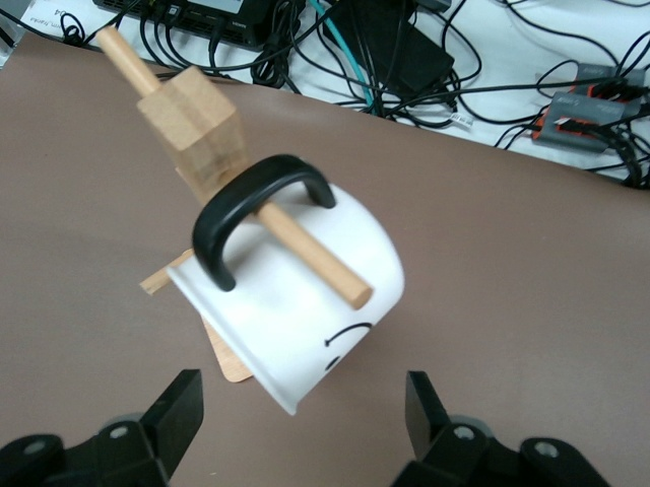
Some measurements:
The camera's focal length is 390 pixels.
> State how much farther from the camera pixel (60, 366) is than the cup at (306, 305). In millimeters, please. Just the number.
256
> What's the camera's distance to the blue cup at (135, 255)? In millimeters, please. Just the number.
not found
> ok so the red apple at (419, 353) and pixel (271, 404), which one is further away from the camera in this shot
not in frame
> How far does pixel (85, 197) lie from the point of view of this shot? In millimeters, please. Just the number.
482
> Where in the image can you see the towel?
towel not visible
